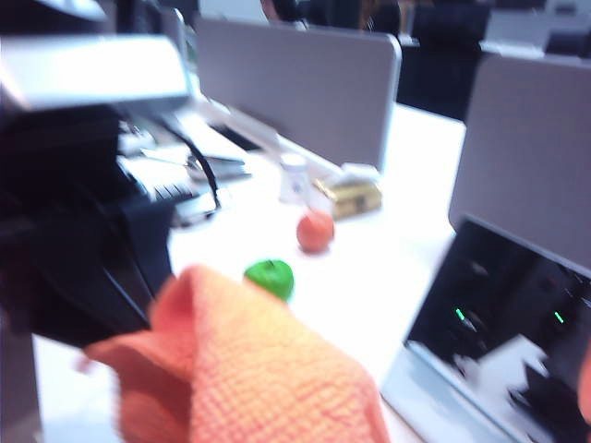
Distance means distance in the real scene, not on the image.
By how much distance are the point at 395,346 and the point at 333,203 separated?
0.346 metres

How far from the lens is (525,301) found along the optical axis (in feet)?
1.181

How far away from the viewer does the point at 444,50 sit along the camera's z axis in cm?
188.0

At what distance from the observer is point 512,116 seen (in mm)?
643

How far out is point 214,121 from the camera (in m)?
1.513

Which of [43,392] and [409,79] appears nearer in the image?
[43,392]

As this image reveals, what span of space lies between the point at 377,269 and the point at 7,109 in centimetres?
63.1

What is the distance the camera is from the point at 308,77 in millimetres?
1112

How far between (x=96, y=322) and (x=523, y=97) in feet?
2.127

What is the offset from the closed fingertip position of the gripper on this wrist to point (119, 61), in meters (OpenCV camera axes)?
(-0.051, -0.090, 0.044)

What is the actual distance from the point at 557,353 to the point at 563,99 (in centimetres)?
39.3

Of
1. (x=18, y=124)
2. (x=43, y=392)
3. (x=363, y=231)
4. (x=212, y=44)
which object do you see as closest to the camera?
(x=18, y=124)

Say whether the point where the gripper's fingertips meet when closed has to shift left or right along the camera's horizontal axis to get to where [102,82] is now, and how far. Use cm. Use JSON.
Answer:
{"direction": "left", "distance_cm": 5.6}

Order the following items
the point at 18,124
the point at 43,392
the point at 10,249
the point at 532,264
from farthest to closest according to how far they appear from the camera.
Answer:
the point at 43,392 → the point at 532,264 → the point at 10,249 → the point at 18,124

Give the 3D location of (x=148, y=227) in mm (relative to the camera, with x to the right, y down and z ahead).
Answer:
(-68, 3, 188)

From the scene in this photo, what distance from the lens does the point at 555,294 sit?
0.343 metres

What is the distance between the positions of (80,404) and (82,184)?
378 mm

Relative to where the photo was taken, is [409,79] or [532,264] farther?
[409,79]

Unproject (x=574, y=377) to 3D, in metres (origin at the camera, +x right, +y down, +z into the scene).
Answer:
(0.213, 0.123, 0.327)

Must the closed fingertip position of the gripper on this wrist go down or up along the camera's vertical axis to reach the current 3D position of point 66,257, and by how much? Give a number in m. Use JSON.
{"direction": "up", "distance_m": 0.023}

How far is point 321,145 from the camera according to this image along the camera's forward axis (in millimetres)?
1130

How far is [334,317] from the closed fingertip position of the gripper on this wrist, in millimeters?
514

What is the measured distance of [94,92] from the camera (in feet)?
0.455

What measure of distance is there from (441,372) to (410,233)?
16.94 inches

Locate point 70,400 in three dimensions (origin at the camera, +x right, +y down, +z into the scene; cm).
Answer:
(-25.4, 19.9, 46.5)

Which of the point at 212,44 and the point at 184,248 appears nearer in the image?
the point at 184,248

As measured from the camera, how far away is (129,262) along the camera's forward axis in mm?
185
